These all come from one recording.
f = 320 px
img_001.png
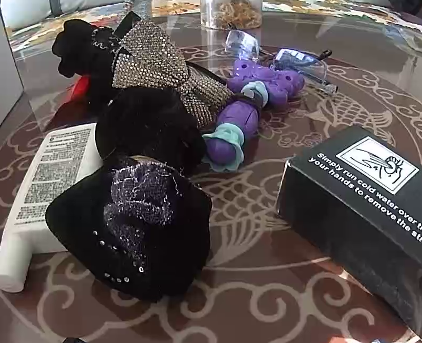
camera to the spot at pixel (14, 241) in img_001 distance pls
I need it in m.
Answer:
It's about 0.124 meters away.
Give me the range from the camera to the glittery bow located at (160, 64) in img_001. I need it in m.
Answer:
I'd say 0.168 meters.
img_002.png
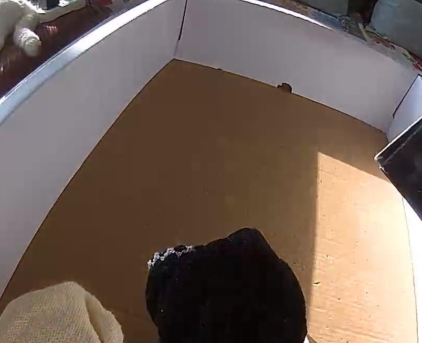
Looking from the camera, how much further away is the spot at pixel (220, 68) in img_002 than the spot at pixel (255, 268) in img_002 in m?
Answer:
About 0.296 meters further away.
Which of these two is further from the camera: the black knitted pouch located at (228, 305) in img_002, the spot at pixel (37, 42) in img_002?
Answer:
The spot at pixel (37, 42) in img_002 sits farther back.
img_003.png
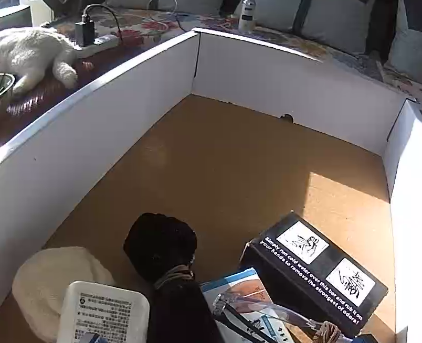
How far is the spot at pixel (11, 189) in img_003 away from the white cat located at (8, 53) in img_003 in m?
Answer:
About 0.675 meters apart.
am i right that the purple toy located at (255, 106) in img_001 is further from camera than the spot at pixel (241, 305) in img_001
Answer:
Yes.
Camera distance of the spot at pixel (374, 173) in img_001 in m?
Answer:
The camera is 0.122 meters from the spot at pixel (374, 173) in img_001.
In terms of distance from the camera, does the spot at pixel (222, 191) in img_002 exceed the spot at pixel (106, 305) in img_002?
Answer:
Yes.
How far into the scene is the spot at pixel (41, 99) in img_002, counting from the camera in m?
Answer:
Approximately 0.156 meters.
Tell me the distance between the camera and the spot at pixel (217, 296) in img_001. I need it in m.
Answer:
About 0.119 meters.
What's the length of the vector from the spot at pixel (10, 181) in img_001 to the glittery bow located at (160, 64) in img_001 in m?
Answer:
Around 0.120 meters, point to point.
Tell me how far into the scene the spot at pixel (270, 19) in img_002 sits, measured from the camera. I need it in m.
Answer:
Close to 0.333 meters.
